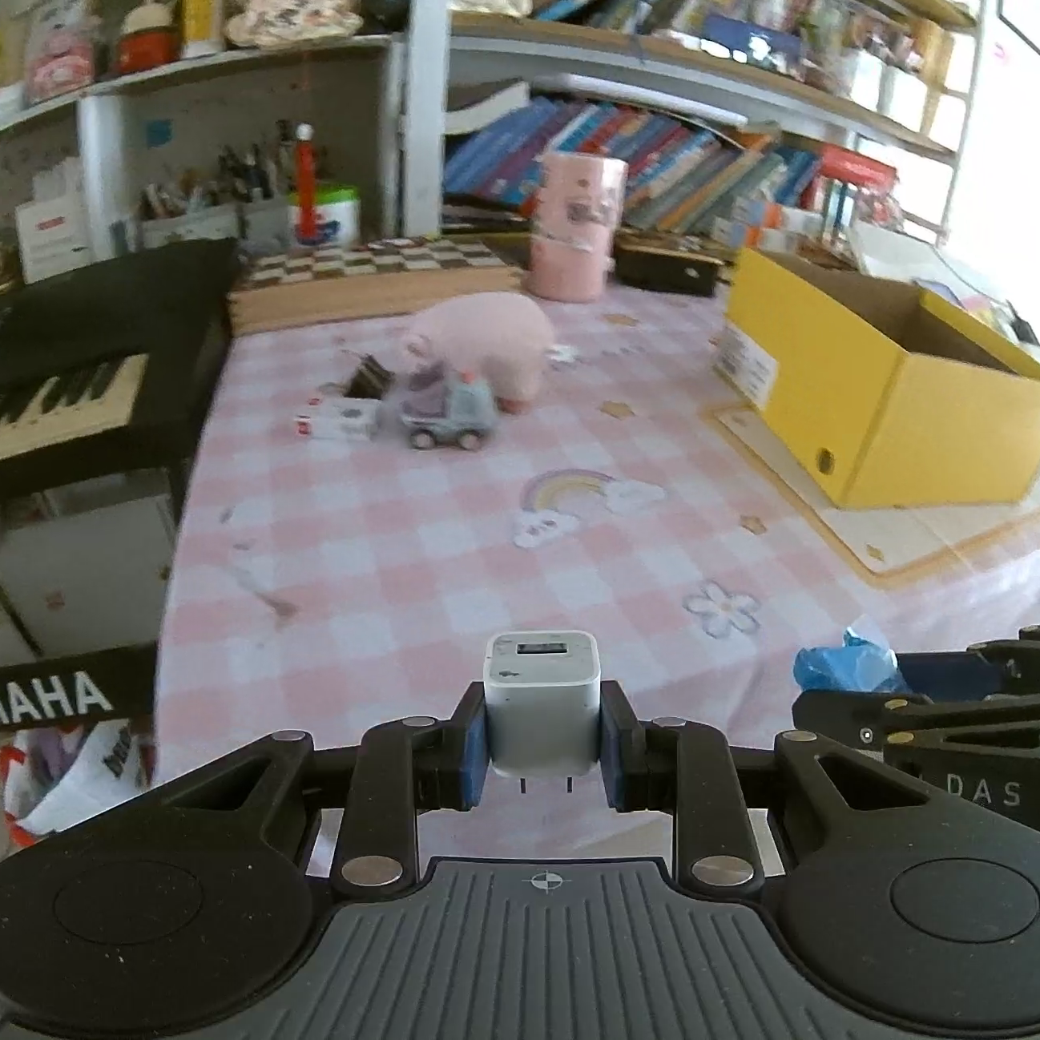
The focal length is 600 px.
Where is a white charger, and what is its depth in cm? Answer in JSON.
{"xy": [540, 676], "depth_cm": 12.7}
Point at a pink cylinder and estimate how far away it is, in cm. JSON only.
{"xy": [580, 195], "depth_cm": 52.5}
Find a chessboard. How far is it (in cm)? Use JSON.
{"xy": [380, 278], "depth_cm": 50.5}
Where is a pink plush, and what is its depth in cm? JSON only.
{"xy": [500, 336], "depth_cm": 37.8}
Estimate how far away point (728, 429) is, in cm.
42.4
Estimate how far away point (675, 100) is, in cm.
63.0
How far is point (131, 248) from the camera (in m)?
0.574
